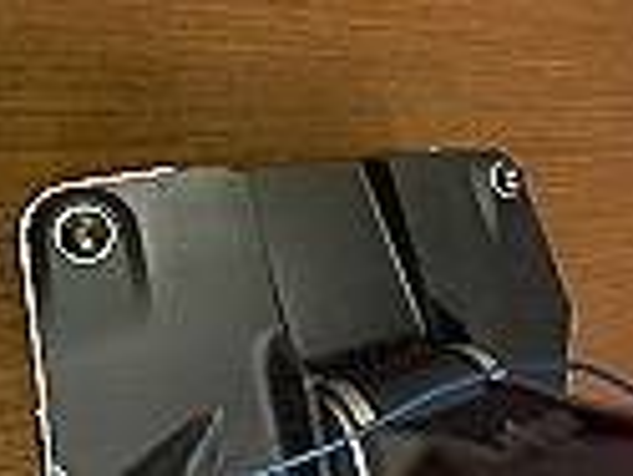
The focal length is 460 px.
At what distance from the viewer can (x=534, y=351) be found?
2.021 feet

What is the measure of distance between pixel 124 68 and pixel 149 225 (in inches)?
18.12

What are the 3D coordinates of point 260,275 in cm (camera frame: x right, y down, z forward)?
(-6.0, 4.0, 48.5)

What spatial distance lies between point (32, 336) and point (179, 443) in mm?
364

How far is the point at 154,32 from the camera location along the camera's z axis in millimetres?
782

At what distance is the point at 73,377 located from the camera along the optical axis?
40.0 centimetres

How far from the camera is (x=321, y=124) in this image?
70.0 centimetres

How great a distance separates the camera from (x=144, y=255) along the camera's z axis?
1.460 feet

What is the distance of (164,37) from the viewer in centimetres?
80.7

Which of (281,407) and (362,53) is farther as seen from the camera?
(362,53)

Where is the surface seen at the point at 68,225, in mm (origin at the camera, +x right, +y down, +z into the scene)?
(-231, -12, 415)

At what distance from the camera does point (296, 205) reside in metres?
0.578

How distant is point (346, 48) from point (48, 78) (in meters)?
0.488

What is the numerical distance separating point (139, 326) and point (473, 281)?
1.333ft

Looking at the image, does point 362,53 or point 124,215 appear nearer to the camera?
point 124,215

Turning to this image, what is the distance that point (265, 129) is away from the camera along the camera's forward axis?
0.678m

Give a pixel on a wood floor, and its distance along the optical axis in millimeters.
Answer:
(245, 78), 735 millimeters
